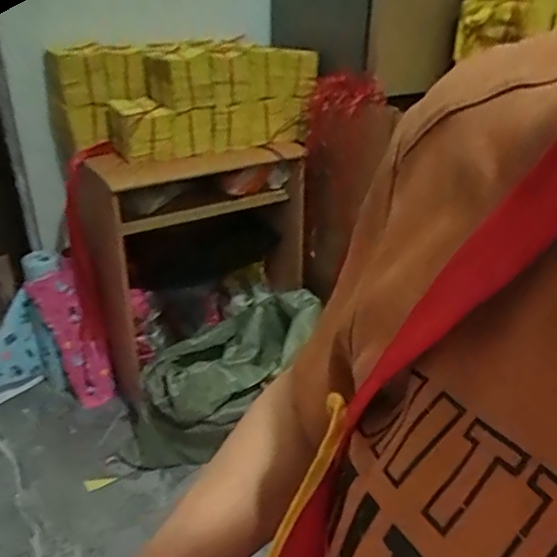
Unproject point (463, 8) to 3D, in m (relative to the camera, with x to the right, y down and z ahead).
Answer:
(0.534, -0.781, 1.632)

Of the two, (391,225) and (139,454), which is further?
(139,454)

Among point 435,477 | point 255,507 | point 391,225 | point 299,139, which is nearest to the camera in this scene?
point 435,477

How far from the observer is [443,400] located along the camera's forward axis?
16.7 centimetres

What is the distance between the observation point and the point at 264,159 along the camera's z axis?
1.812 m

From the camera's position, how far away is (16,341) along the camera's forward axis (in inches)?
74.05

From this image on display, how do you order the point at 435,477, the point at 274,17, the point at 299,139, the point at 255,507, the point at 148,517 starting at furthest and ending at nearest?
the point at 274,17 > the point at 299,139 > the point at 148,517 > the point at 255,507 > the point at 435,477

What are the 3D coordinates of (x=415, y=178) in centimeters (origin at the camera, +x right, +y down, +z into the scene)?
(5.6, -4.1, 23.0)

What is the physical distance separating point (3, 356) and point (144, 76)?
1.019 meters

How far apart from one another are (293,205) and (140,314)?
63.1cm

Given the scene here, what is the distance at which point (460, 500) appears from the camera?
15.0 centimetres

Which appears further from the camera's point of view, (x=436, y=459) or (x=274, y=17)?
(x=274, y=17)

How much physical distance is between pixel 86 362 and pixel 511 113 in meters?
1.944

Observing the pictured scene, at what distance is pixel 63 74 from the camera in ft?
4.740

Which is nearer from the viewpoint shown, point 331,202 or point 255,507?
point 255,507

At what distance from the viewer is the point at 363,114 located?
1.614 meters

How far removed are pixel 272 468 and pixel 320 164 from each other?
4.876 feet

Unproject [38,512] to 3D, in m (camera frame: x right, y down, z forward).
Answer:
(-0.664, 0.647, 1.565)

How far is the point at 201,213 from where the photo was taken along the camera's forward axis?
1722 mm

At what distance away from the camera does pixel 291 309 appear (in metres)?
1.786

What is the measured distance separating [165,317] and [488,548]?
1.837 meters

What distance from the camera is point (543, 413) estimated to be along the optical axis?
14.8 cm

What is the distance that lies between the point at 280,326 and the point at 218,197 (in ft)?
1.468
